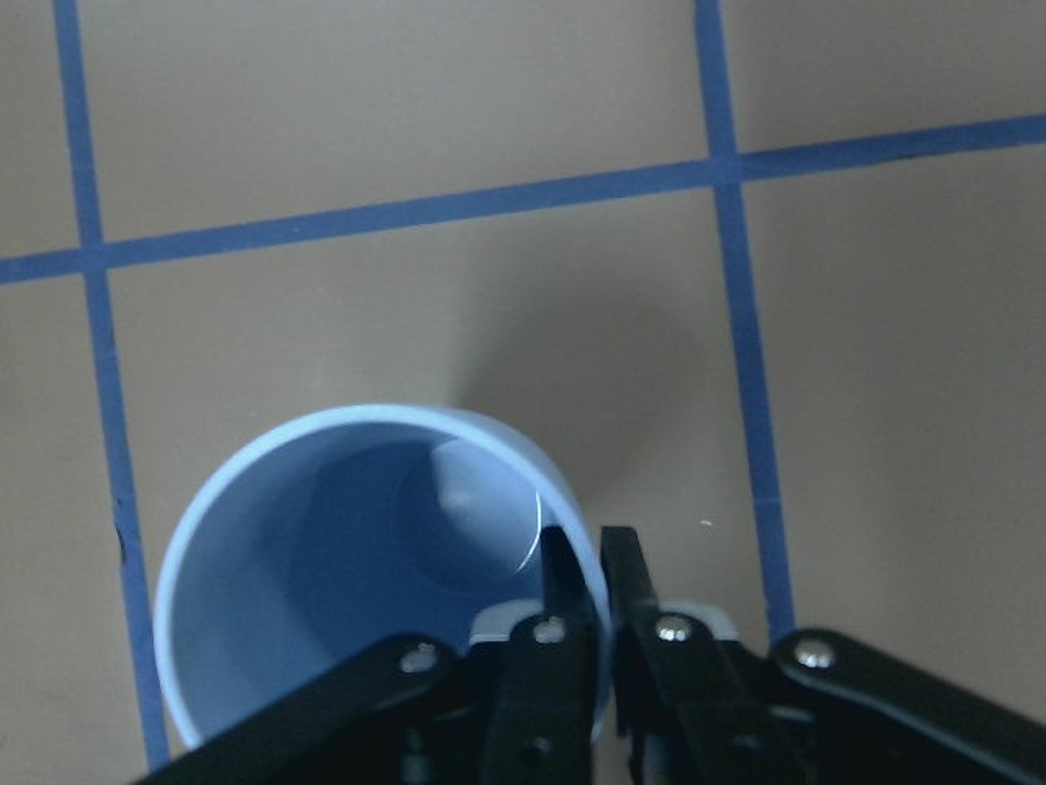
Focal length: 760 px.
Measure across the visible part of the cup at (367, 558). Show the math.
Real size ≈ 8.4 cm
Endpoints: (158, 597), (582, 520)
Size in the image = √((582 - 158)² + (597 - 520)²) = 431 px
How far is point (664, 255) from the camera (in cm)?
26.7
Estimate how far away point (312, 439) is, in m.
0.155
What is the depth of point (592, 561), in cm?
13.5
